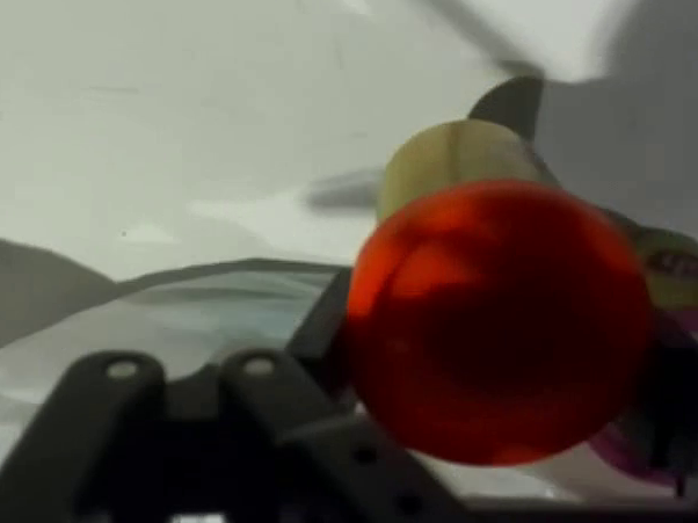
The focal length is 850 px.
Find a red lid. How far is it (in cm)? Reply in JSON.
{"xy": [494, 339], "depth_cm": 13.8}
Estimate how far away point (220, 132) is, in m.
0.258
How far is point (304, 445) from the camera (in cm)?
9.6
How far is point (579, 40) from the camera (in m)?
0.221
